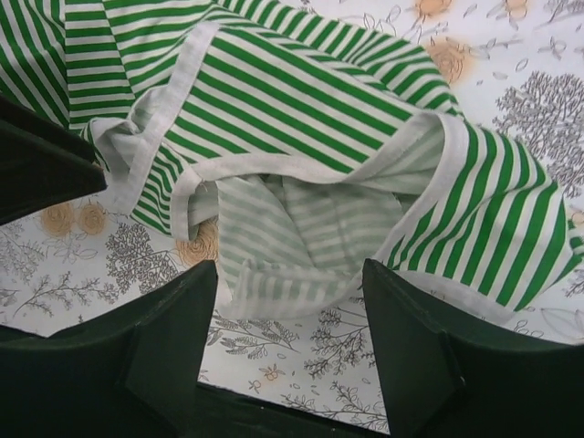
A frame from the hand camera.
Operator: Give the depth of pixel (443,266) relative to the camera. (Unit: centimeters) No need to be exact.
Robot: about 19 cm
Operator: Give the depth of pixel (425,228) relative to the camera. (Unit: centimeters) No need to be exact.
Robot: about 17 cm
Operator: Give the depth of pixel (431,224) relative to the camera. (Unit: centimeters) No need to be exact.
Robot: about 17 cm
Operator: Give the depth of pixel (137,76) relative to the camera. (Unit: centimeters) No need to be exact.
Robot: about 24 cm
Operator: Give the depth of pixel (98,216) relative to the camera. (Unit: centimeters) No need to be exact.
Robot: about 30 cm
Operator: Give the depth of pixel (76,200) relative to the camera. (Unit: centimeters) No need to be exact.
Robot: about 31 cm
